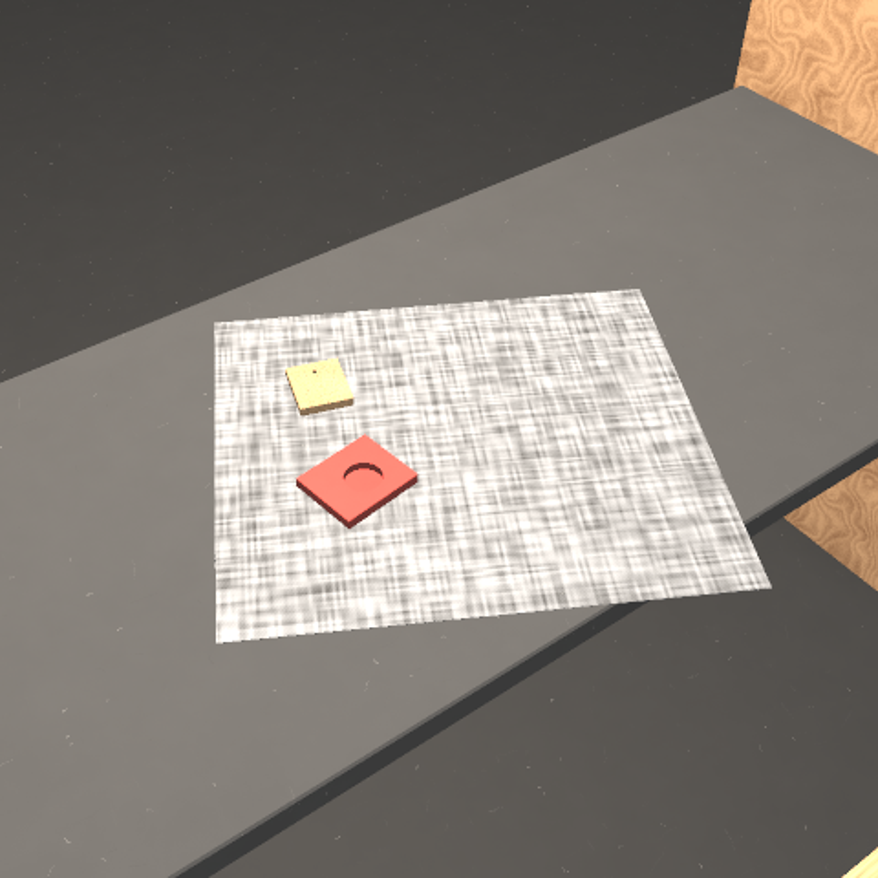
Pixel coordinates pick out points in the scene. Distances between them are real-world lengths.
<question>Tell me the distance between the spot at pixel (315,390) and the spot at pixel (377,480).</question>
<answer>12.5 centimeters</answer>
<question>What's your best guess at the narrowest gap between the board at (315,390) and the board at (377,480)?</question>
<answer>5.0 centimeters</answer>
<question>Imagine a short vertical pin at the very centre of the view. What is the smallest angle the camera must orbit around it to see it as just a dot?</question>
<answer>46 deg</answer>
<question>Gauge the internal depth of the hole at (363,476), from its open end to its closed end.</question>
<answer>0.8 centimeters</answer>
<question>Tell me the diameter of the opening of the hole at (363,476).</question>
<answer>3.5 centimeters</answer>
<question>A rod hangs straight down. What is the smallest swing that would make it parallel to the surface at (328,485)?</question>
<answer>90 deg</answer>
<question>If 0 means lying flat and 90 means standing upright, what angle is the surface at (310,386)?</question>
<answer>0 deg</answer>
